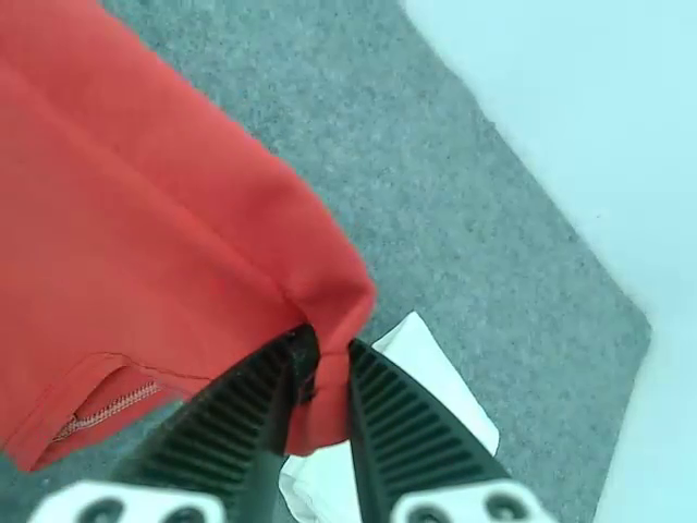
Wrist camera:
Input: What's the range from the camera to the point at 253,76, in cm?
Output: 37.1cm
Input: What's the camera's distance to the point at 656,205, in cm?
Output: 53.0cm
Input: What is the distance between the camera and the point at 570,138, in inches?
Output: 20.5in
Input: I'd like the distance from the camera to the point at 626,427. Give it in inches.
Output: 22.9in
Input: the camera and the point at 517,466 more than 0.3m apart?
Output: Yes
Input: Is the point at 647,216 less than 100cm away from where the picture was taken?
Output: Yes
